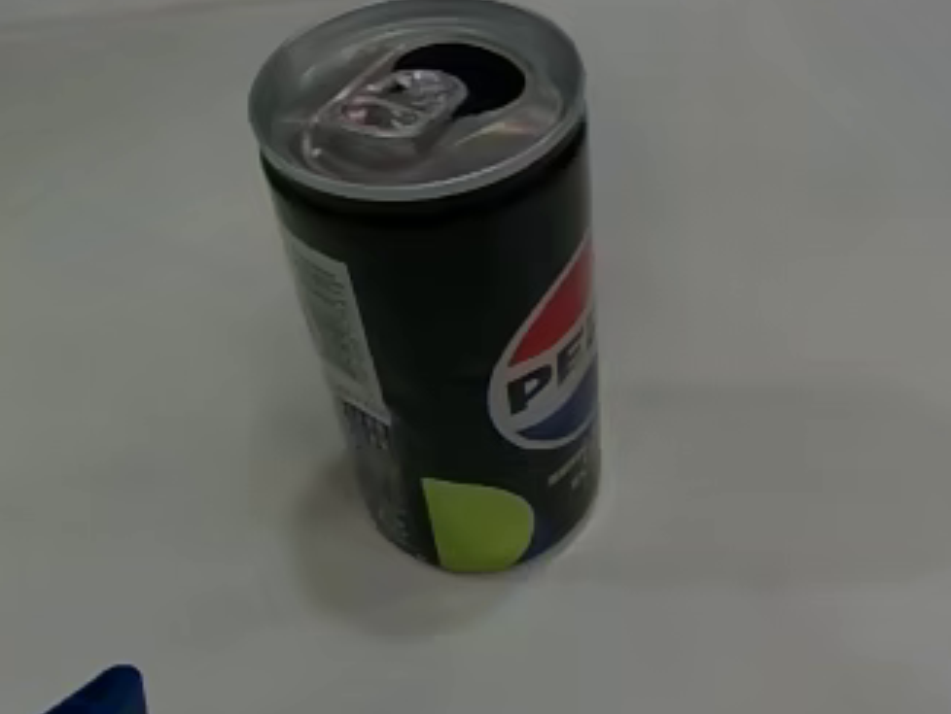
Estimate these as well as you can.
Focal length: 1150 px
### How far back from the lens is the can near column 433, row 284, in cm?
17.4 centimeters

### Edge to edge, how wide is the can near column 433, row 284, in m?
0.049 meters

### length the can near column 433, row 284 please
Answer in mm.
112 millimeters

